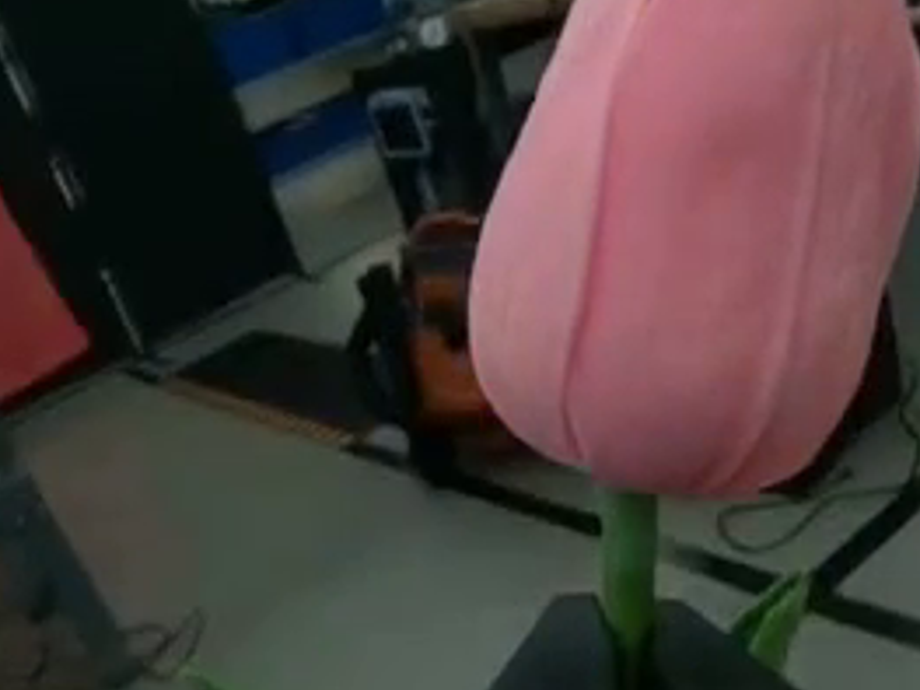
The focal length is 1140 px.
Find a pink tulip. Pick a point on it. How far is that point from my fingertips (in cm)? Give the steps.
Where the fingertips would meet: at (647, 659), depth ≈ 11.0 cm
Pink tulip: at (701, 204), depth ≈ 8.4 cm
Forward = object depth - fingertip depth = 8.4 - 11.0 = -2.6 cm
Right of the fingertips ≈ 0.2 cm
Down from the fingertips ≈ -3.8 cm
Straight-line distance = sqrt(forward^2 + right^2 + down^2) = sqrt((-2.6)^2 + 0.2^2 + (-3.8)^2) = 4.6 cm
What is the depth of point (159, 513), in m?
3.318
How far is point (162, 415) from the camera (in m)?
4.060
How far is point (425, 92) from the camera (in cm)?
376.8
